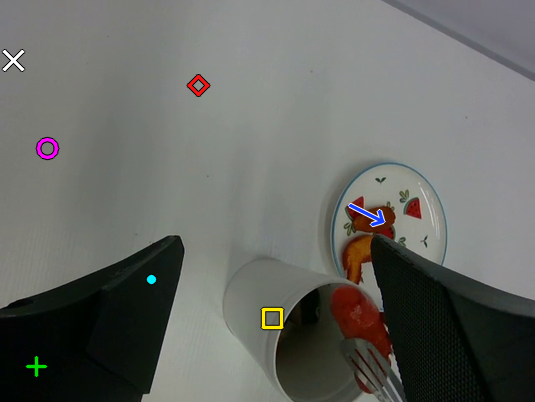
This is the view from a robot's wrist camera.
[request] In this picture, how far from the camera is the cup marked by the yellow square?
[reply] ~25.6 centimeters.
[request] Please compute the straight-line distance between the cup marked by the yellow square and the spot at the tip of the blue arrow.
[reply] ~24.7 centimeters.
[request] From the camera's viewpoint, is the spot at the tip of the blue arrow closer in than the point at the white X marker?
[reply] No.
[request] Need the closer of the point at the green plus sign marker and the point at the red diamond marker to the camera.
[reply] The point at the green plus sign marker.
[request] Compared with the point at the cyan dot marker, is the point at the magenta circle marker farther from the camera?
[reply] Yes.
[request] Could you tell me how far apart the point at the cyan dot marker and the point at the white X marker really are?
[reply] ~32.5 centimeters.
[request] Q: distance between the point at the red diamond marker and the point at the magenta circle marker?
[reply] ~17.0 centimeters.
